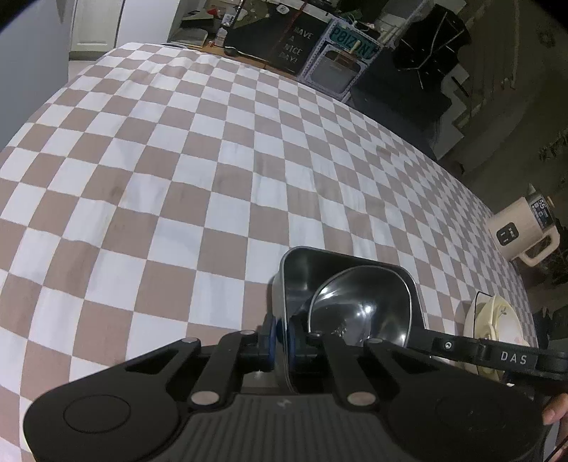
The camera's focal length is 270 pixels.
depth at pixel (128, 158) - 20.4 cm
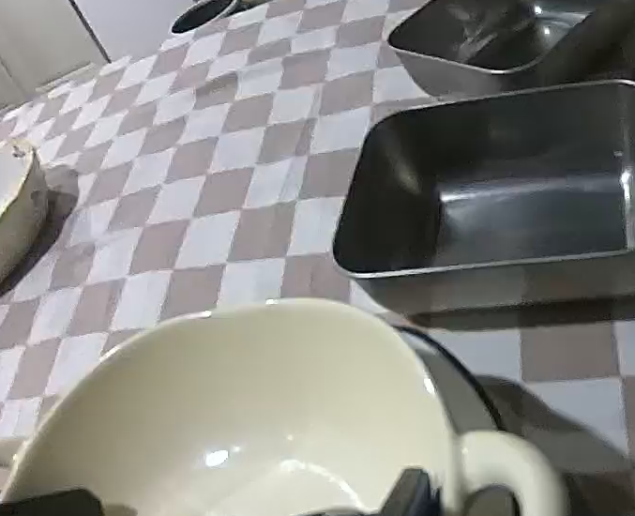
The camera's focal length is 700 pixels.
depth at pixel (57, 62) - 247.9 cm
